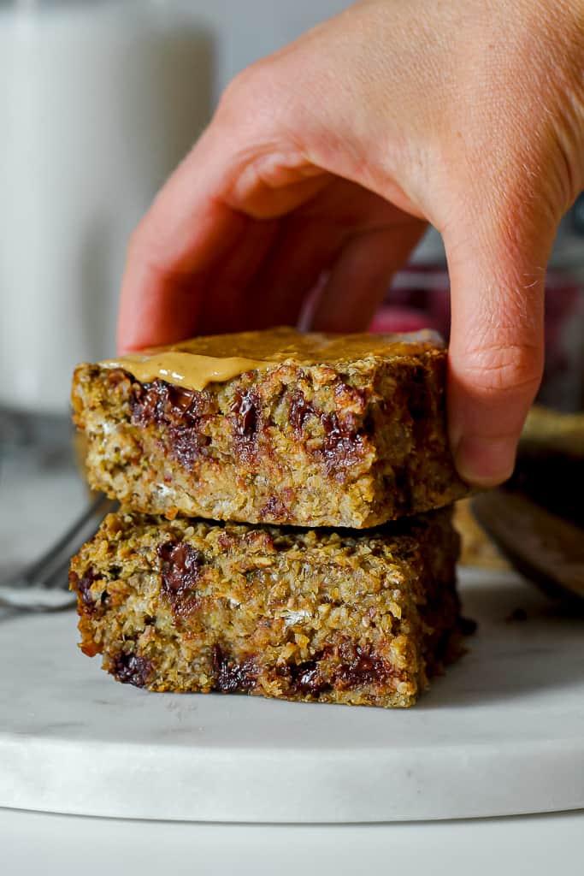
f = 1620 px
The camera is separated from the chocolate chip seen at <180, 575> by 32.1 centimetres.
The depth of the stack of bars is 31.5 centimetres.
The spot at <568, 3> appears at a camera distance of 32.6 centimetres.
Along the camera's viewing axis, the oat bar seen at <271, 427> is 31.3 centimetres out.
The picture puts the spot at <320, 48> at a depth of 36.1 centimetres.
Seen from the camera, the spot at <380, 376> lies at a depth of 30.9 centimetres.
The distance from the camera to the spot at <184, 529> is 32.6 centimetres.
